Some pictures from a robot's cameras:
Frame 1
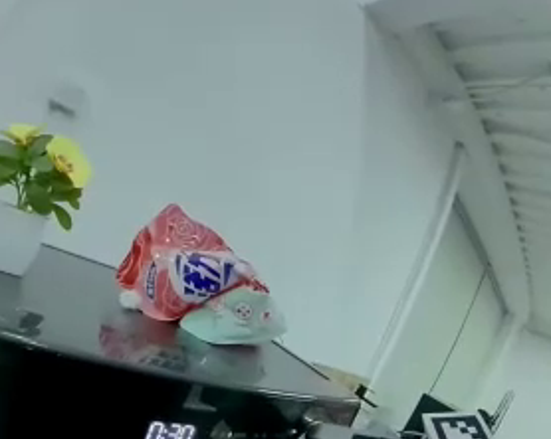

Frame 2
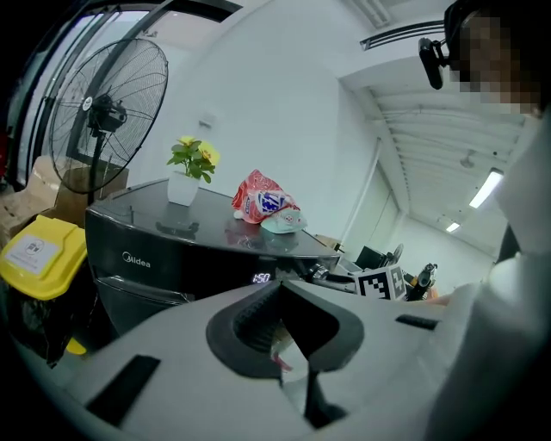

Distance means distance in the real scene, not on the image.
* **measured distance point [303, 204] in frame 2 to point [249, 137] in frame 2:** 74.3 cm
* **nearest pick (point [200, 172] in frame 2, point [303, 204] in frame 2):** Point [200, 172] in frame 2
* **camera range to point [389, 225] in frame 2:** 341.8 cm
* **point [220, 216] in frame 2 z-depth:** 31.2 cm
